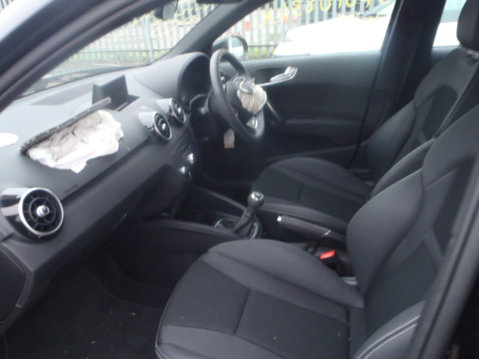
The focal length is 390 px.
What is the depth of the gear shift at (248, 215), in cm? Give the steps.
Edges: (259, 191), (238, 235)
True size ≈ 15.7 cm
Size in the image = √((259 - 238)² + (235 - 191)²) = 49 px
Depth = focal length · true size / size in the image = 390 · 15.7 / 49 = 125.0 cm
